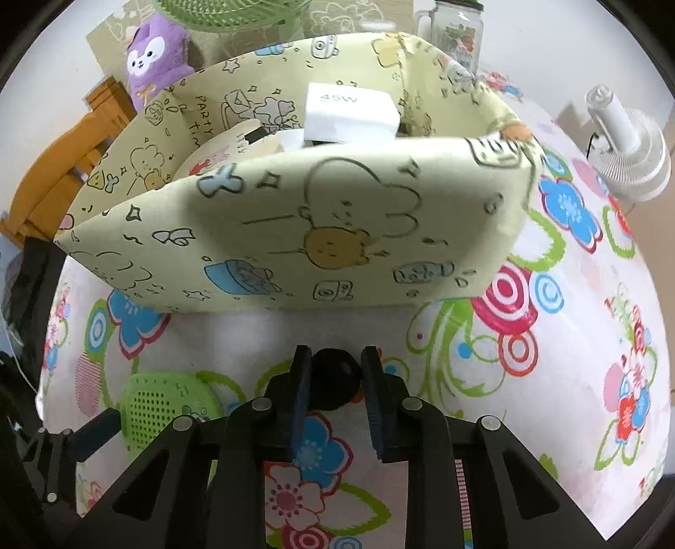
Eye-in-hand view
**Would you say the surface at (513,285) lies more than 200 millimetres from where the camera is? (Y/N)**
N

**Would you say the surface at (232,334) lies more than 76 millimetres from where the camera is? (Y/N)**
Y

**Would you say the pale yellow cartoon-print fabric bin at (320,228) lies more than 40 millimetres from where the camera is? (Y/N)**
Y

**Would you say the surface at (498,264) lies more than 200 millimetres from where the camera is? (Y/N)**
N

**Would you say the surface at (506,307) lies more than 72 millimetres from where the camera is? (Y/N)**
Y

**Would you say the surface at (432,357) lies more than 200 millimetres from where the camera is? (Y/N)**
N

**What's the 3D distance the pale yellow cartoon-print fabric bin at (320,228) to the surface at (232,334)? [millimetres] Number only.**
103

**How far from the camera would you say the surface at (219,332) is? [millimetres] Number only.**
144

